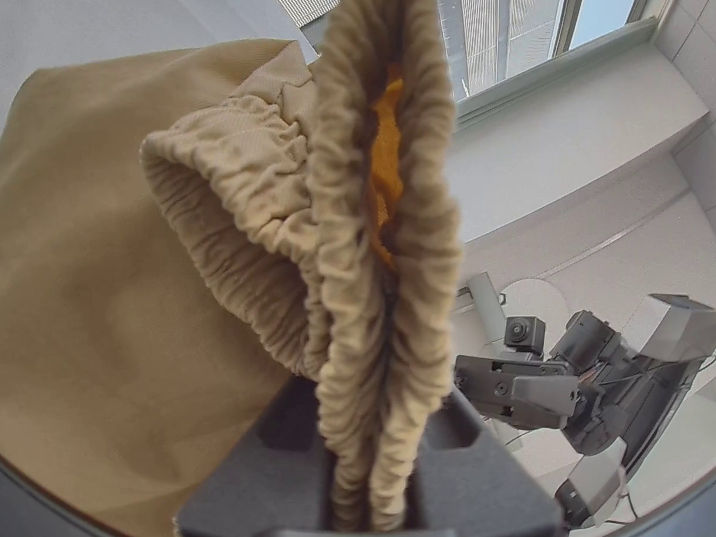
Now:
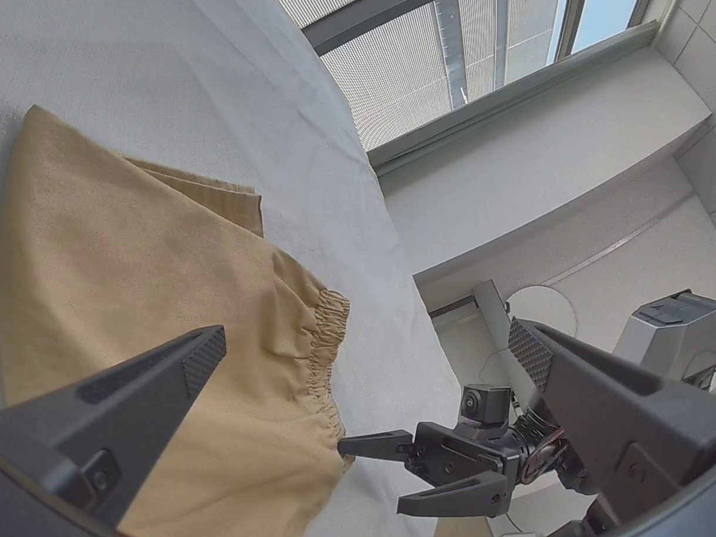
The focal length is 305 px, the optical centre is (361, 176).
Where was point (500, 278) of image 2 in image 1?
[495, 271]
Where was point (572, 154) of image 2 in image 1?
[568, 149]
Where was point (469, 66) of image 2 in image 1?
[470, 57]
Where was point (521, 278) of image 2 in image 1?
[516, 271]
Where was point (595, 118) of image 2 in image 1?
[592, 115]
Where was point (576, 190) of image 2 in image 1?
[571, 185]
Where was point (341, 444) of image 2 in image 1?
moved
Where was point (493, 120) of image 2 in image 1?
[490, 115]
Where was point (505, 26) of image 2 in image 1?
[502, 22]
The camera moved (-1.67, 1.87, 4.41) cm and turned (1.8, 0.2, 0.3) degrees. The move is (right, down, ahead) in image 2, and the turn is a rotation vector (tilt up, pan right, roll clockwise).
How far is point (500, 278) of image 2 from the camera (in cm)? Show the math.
Same point in image 1: (495, 271)
Lens distortion: too large to triangulate
Depth by eye ~ 234.9 cm
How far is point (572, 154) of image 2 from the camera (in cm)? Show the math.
Same point in image 1: (568, 149)
Lens distortion: too large to triangulate
Depth by eye ~ 181.4 cm
